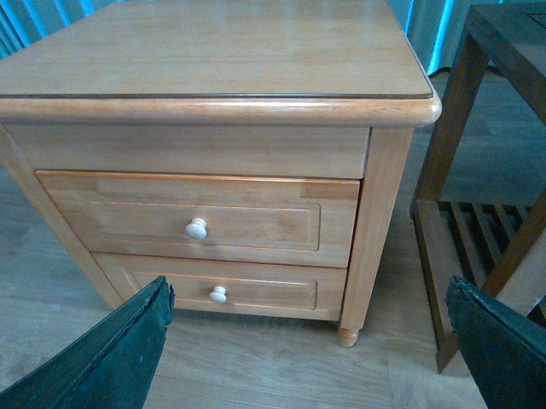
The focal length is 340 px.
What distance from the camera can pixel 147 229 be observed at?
0.438 metres

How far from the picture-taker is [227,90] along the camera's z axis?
30.1 centimetres

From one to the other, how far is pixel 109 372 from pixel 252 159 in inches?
11.28

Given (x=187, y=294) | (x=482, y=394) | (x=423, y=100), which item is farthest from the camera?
(x=187, y=294)

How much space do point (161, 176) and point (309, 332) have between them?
43.8cm

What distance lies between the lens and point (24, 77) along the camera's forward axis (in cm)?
35.2

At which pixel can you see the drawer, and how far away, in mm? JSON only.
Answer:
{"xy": [206, 217], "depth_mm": 408}

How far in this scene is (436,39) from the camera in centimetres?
129.0

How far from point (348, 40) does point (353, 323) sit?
0.419 m

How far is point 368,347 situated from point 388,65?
0.501 m

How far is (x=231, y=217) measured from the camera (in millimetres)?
403

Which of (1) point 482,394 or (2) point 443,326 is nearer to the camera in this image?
(1) point 482,394

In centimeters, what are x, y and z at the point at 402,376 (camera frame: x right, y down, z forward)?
(22.4, 29.2, 58.7)

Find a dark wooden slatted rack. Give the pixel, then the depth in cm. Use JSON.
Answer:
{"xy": [442, 256], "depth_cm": 69.4}

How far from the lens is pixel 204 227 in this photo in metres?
0.412

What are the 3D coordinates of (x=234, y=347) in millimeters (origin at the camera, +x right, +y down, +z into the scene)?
(-75, 263, 643)

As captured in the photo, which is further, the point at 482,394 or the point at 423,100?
the point at 423,100

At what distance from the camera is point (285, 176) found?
35.7 cm

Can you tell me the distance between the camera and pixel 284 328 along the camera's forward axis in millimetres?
663
